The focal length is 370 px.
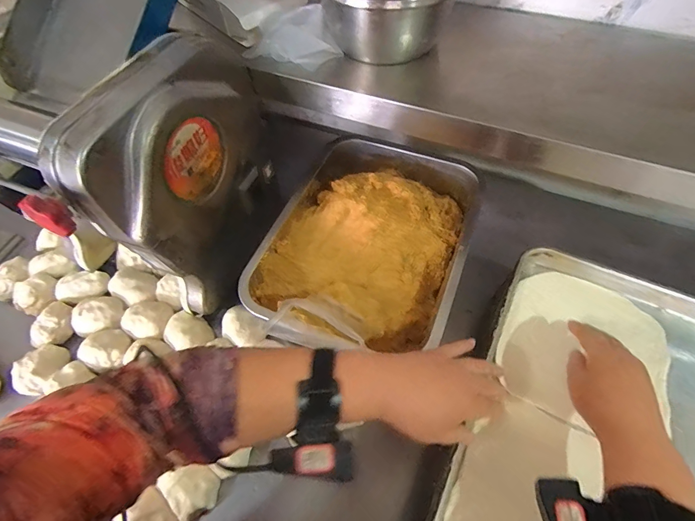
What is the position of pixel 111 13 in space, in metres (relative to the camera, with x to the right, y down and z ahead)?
(-0.301, -0.316, 0.478)

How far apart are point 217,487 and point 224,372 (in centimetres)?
26.7

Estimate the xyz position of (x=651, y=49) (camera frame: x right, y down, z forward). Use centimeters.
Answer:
(39.8, -27.6, 49.0)

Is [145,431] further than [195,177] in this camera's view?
No

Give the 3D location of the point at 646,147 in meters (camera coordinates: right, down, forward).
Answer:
(0.327, -0.124, 0.410)

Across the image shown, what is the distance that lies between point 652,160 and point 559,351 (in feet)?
0.77

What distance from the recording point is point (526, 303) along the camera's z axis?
48.2 cm

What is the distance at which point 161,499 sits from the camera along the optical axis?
0.46 m

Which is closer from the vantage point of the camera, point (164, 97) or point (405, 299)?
point (164, 97)

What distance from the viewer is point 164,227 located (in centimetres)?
40.7

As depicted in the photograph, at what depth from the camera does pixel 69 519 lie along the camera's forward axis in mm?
218

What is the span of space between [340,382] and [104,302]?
483mm

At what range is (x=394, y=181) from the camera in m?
0.58

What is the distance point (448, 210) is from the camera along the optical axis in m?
0.59

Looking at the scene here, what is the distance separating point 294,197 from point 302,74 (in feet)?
0.54

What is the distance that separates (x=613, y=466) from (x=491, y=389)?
0.11m

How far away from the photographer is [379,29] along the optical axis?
0.45 metres

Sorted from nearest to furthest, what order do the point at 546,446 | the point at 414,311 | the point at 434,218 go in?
the point at 546,446 → the point at 414,311 → the point at 434,218

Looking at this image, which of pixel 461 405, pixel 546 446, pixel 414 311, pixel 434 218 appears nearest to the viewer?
pixel 461 405

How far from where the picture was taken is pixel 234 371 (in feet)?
0.99

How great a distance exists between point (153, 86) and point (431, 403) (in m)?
0.40

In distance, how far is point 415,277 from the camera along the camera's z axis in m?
0.53

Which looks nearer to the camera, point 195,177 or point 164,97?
point 164,97
